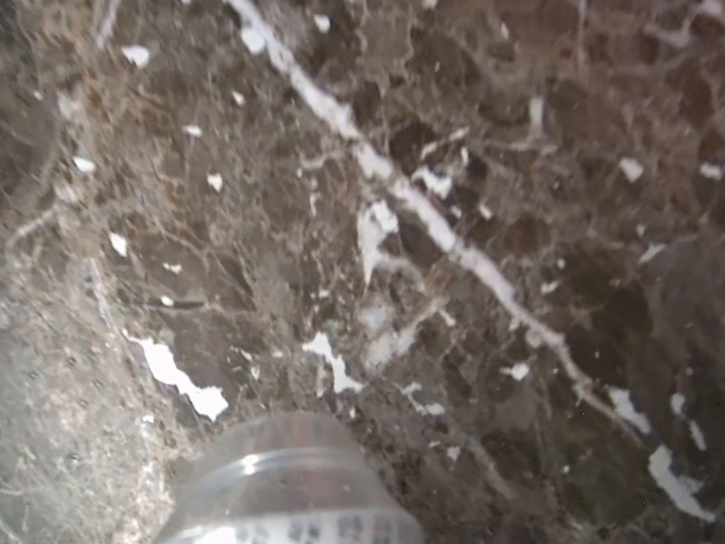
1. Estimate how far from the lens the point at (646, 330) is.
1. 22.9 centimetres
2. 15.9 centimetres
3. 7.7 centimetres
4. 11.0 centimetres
2
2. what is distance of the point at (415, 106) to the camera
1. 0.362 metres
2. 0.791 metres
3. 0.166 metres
3
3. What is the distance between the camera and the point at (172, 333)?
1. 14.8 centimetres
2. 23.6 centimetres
1
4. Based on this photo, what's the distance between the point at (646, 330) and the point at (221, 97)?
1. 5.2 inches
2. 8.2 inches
1
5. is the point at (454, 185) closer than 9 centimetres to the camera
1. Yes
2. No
2
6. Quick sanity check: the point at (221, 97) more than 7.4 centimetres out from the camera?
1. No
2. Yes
2
